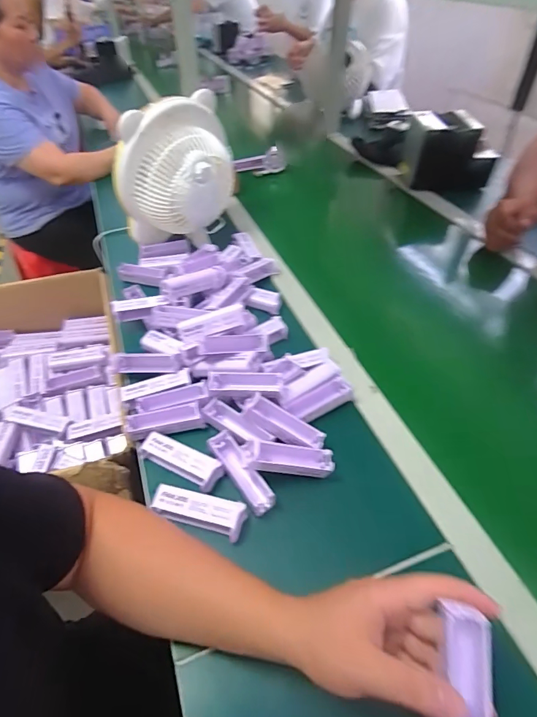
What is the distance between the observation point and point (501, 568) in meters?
0.463

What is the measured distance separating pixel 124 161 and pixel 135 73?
1.761m

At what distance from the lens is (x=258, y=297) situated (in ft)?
2.293

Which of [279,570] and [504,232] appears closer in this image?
[279,570]

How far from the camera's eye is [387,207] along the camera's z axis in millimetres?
1155

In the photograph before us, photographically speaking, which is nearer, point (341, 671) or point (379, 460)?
point (341, 671)

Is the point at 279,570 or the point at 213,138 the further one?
the point at 213,138

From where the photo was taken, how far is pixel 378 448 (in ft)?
1.790

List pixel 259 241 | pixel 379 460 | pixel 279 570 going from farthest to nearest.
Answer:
pixel 259 241 > pixel 379 460 > pixel 279 570

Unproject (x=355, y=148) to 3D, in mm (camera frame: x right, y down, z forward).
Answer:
(257, -618, 1149)

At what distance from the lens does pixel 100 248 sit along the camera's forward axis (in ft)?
2.909

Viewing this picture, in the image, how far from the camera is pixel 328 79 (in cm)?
131.3

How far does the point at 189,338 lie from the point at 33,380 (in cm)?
37.1

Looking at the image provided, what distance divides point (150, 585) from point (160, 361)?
0.303 meters

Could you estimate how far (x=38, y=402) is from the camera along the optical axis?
705 mm

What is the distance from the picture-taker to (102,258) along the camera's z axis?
893 mm

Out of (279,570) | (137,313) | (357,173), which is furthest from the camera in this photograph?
(357,173)

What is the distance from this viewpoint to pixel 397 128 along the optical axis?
1123 mm

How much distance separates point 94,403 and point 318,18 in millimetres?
2333

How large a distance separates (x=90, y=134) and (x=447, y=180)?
1292mm

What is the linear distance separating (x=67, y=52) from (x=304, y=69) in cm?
143.0

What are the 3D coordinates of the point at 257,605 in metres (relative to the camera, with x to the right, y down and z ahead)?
(-0.012, 0.207, 0.378)

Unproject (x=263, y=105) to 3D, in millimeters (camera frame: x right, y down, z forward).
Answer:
(-19, -1080, 1603)
